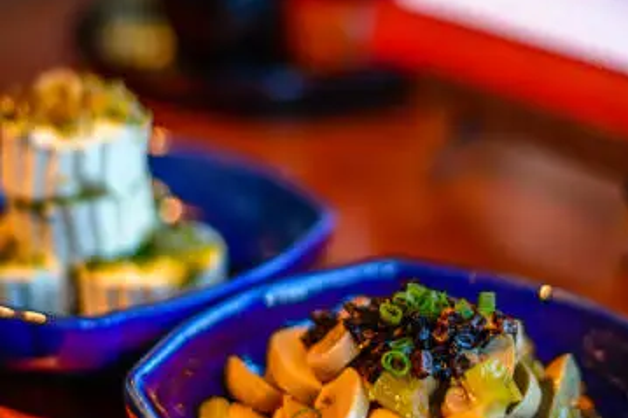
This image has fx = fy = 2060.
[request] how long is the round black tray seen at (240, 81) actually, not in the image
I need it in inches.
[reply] Around 5.8 in
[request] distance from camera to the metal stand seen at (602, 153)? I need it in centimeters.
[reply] Around 76.7 cm
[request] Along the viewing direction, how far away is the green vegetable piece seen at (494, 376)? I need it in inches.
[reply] Around 21.3 in
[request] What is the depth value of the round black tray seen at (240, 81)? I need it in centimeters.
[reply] Around 92.4 cm
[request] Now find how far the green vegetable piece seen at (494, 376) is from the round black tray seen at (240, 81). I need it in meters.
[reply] Around 0.404 m
